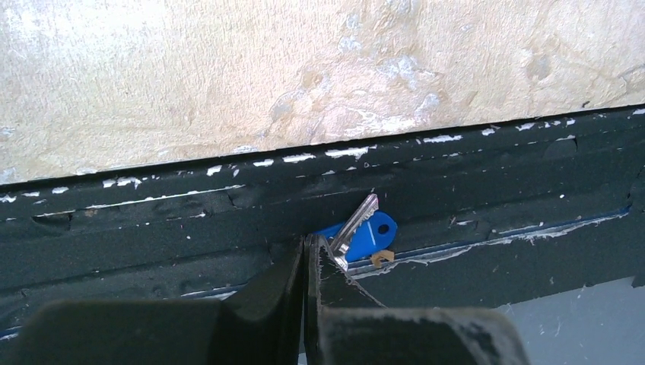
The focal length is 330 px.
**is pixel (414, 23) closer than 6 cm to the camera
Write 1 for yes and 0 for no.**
0

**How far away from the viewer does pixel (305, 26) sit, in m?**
0.124

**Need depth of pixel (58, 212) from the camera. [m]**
0.127

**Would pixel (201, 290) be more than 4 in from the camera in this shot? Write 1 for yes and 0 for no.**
1

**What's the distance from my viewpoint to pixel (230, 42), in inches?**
4.7

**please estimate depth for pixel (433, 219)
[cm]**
16.7

